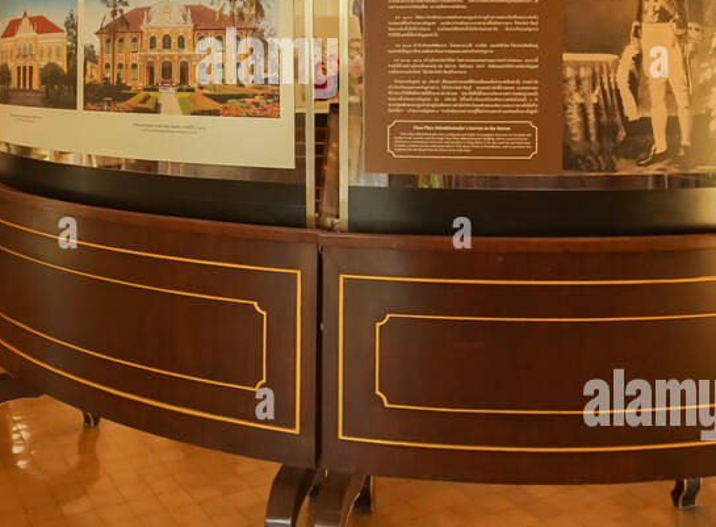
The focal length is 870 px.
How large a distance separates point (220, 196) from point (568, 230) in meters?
1.04

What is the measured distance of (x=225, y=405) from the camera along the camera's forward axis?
269 cm

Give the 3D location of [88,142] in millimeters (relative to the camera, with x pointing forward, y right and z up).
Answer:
(2894, -933, 416)

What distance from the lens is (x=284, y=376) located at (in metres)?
2.62

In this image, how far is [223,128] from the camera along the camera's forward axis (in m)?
2.62

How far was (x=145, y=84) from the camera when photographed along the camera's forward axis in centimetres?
270

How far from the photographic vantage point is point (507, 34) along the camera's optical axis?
2.44 meters

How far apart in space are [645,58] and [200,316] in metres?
1.51

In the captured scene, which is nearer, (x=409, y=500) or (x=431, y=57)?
(x=431, y=57)

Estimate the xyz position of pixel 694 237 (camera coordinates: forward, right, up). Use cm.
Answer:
(254, 92, 9)

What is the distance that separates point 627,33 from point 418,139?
665 millimetres

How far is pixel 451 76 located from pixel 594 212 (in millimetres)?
568

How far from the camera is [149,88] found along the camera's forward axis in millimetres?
2695

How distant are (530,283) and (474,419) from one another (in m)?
0.42

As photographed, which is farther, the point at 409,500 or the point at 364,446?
the point at 409,500

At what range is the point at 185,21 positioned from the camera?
260cm

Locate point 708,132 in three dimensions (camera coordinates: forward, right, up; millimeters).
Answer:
(2606, 1009, 393)

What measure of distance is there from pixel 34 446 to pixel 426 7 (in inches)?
91.4

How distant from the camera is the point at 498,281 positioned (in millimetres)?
2504

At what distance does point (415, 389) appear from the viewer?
2591 millimetres
